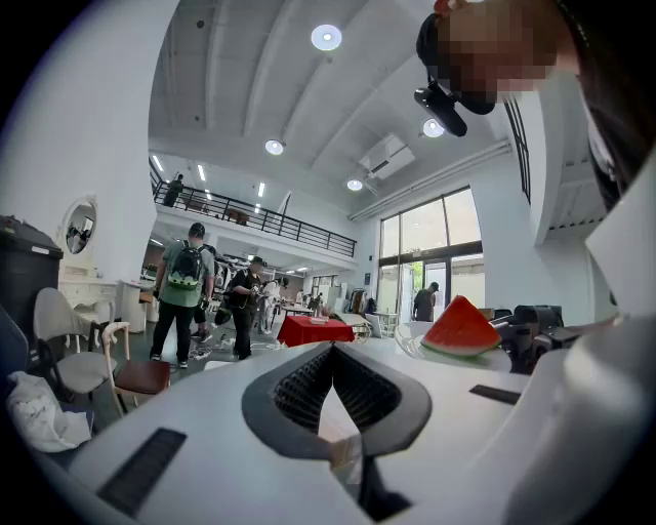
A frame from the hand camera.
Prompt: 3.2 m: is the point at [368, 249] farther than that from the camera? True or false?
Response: True.

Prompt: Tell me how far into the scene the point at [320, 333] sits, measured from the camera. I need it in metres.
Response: Approximately 1.74 m.

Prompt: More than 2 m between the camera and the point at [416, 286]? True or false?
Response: True.

